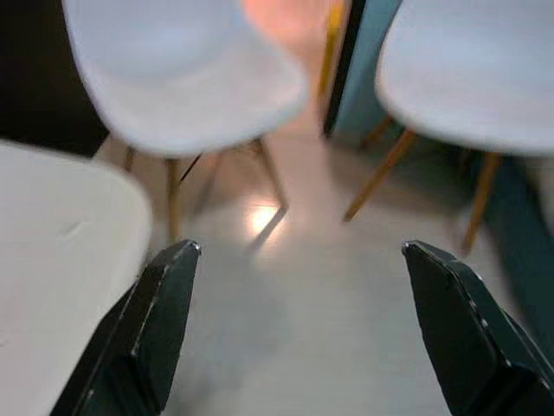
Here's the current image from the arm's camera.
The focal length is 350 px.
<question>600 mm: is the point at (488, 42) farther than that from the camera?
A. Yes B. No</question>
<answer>A. Yes</answer>
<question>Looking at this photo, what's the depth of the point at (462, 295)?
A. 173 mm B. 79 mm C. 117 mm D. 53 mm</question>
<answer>B. 79 mm</answer>
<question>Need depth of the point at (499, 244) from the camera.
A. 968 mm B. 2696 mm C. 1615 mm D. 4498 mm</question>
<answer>A. 968 mm</answer>
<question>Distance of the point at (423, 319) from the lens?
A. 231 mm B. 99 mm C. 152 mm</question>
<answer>B. 99 mm</answer>
